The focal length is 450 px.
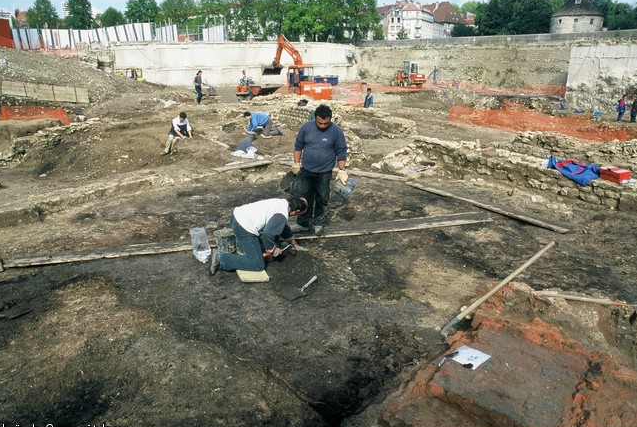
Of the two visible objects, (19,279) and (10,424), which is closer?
(10,424)

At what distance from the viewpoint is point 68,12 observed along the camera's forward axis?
238ft

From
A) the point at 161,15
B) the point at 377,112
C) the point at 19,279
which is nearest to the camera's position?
the point at 19,279

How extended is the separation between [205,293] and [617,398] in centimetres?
396

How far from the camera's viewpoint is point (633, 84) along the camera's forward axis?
21997 mm

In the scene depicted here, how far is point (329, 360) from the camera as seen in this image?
4.04 meters

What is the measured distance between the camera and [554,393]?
3.13 metres

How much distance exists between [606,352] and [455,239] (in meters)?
3.00

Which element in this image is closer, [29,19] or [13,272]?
[13,272]

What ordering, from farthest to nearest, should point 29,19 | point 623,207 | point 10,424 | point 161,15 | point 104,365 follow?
1. point 29,19
2. point 161,15
3. point 623,207
4. point 104,365
5. point 10,424

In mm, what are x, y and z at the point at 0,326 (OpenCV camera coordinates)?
(-3229, 1147, 4590)

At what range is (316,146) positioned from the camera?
6.48 m

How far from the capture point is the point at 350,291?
209 inches

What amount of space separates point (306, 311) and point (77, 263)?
3.26 meters

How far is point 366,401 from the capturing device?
141 inches

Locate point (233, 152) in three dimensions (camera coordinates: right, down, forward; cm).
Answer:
(-219, -157, 1166)

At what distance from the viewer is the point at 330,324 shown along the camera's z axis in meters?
4.58

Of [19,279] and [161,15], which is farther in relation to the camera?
[161,15]

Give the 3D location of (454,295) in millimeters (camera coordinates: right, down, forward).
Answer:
(1562, 942, 5231)

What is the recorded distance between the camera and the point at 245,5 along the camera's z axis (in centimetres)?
5492

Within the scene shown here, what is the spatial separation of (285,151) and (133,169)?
4011 millimetres

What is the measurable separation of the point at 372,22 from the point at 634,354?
168 feet

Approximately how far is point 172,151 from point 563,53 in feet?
87.2
